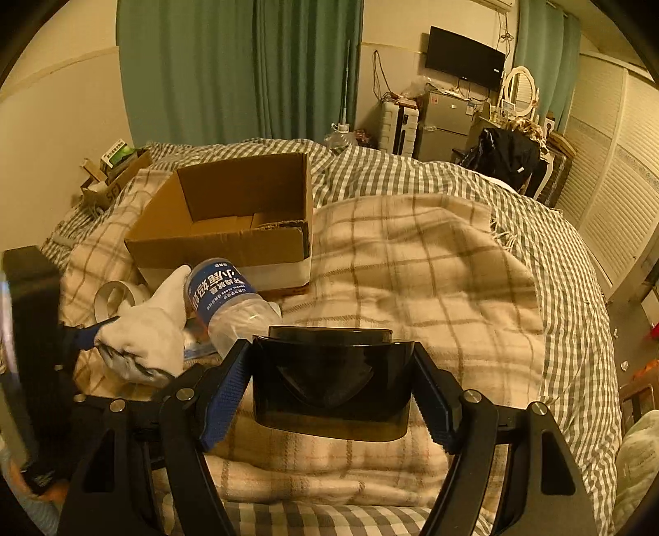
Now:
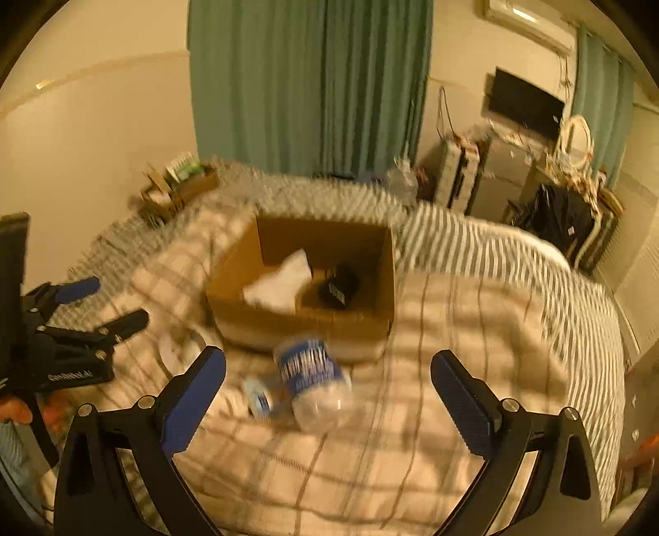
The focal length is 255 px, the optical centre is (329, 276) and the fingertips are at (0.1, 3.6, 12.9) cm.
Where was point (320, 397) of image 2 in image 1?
[235, 316]
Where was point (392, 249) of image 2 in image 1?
[308, 172]
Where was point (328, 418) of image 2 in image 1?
[249, 336]
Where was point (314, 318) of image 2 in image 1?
[221, 234]
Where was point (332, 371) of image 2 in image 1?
[243, 284]
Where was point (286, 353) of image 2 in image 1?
[195, 279]
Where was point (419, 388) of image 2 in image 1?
[357, 306]
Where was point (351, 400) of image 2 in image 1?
[278, 322]
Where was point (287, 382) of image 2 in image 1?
[198, 307]
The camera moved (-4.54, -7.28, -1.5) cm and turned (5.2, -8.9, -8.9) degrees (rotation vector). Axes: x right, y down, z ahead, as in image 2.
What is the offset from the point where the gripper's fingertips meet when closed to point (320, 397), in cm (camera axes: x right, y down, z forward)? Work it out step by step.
In image 1: (235, 316)
Lens distortion: too large to triangulate
Depth ≈ 21.5 cm
Right of the camera ≈ -0.8 cm
Down from the camera ≈ 11.1 cm
Offset = (right, down, depth) - fingertips = (-0.8, 11.1, 21.5) - (0.1, 3.6, 12.9) = (-0.9, 7.5, 8.6) cm
Would the fingertips close on that exact spot? no
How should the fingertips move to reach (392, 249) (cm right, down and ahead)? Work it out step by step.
In image 1: (308, 172)
Lens distortion: too large to triangulate
Depth ≈ 33.7 cm
Right of the camera ≈ 8.5 cm
Down from the camera ≈ -3.6 cm
Offset = (right, down, depth) - fingertips = (8.5, -3.6, 33.7) - (0.1, 3.6, 12.9) = (8.4, -7.2, 20.8) cm
Would the fingertips close on that exact spot? no
